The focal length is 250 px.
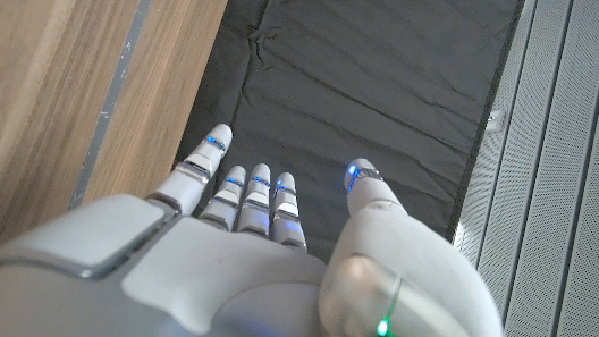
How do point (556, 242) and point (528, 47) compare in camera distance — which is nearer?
point (556, 242)

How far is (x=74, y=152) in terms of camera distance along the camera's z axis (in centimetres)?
20.9

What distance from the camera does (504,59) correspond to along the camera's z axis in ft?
2.774

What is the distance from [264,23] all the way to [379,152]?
1.473 feet

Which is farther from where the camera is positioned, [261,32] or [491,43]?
[491,43]

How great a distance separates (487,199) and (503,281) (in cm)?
44.1

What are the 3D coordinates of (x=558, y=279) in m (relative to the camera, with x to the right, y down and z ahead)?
(1.117, 0.443, 1.075)

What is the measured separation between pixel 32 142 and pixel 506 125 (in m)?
1.988

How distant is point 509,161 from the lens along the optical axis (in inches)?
56.78

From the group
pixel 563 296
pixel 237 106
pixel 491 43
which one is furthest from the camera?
pixel 563 296

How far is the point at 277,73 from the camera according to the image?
25.13 inches

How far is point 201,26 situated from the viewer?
406 mm

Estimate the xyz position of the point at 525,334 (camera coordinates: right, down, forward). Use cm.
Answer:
(102.5, 69.4, 112.7)

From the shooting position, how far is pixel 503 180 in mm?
1448

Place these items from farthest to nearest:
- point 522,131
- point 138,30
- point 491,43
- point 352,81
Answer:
1. point 522,131
2. point 491,43
3. point 352,81
4. point 138,30

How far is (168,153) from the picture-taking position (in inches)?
17.05

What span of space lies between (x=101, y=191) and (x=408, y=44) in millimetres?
828

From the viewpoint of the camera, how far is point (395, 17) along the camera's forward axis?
754mm

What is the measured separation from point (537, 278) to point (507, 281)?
5.42 inches

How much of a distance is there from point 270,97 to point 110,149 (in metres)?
0.419

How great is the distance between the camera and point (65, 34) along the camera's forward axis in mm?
169

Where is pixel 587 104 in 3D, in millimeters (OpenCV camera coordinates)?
(1329, -271, 1161)

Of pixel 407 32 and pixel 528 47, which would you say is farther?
pixel 528 47
